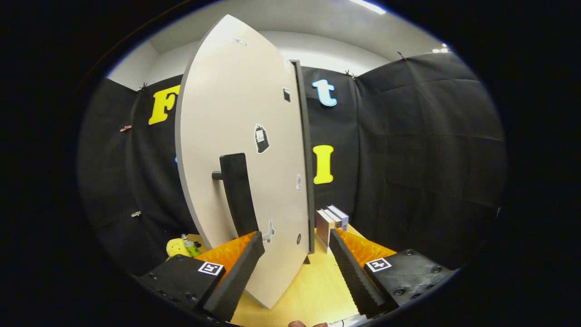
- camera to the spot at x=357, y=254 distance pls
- 8.3 cm, roughly.
